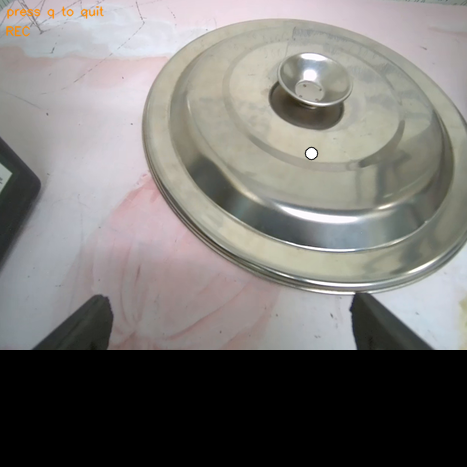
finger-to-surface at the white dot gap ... 0.11m.
